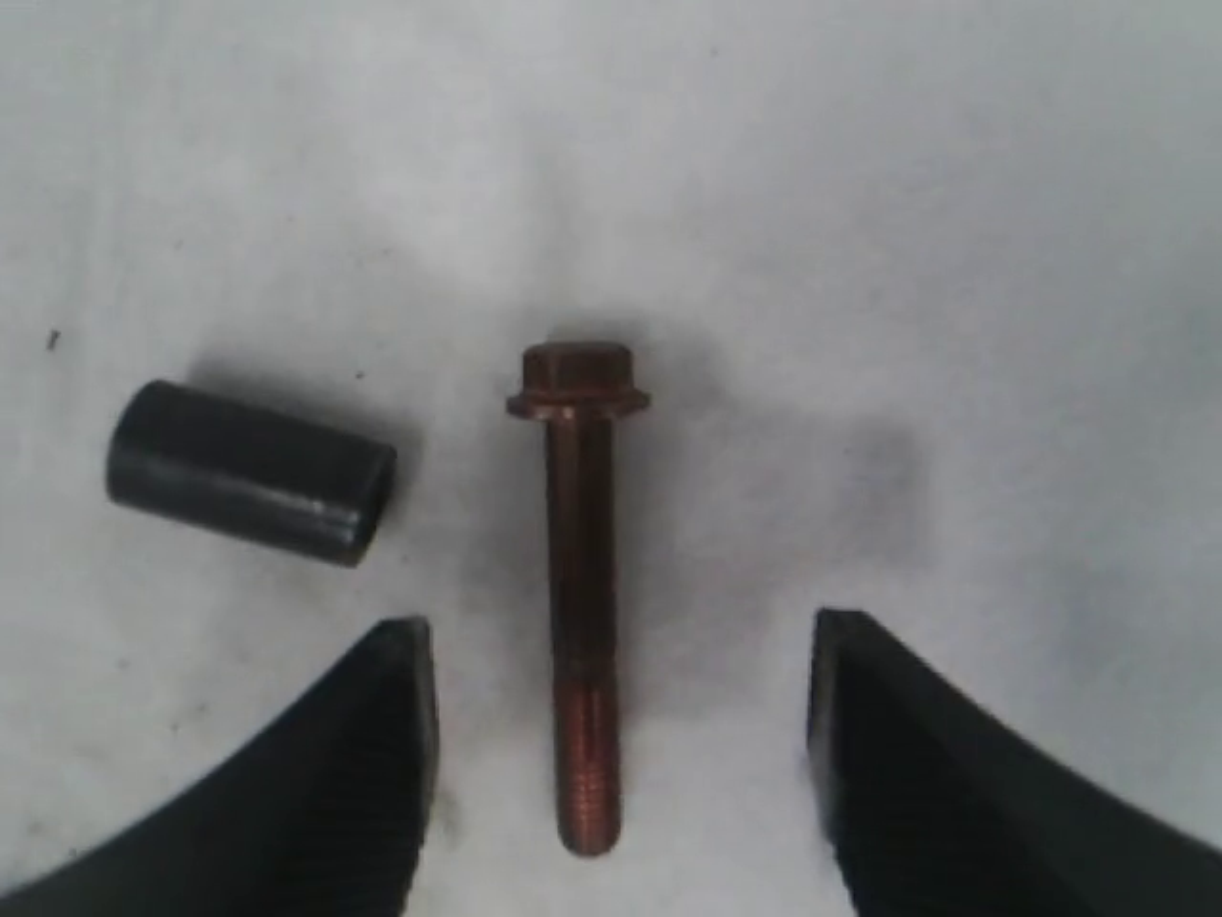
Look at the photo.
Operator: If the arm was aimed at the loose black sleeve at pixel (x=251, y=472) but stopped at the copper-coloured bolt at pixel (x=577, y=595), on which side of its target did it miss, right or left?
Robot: right
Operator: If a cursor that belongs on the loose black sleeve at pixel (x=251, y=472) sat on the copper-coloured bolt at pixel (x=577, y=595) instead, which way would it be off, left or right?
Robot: right
